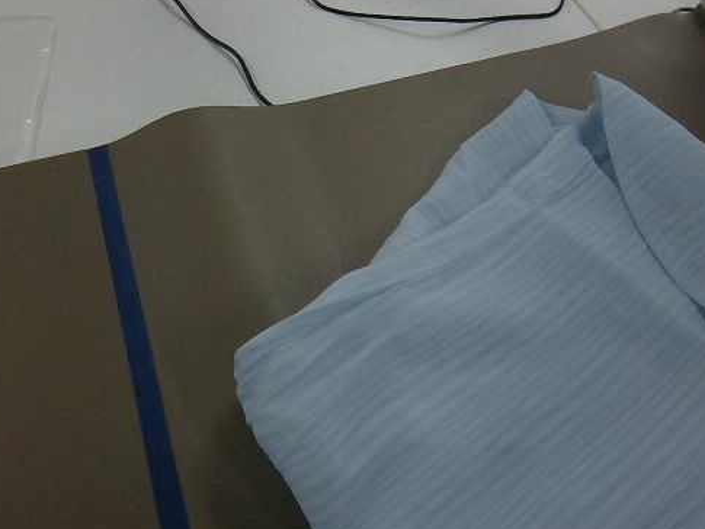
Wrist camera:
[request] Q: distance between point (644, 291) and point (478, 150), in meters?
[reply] about 0.103 meters
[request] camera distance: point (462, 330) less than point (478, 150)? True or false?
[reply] true
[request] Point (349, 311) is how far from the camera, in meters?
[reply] about 0.274 meters
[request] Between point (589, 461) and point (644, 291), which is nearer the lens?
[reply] point (589, 461)
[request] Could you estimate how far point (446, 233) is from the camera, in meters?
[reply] about 0.320 meters
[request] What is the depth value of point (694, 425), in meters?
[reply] about 0.274 meters
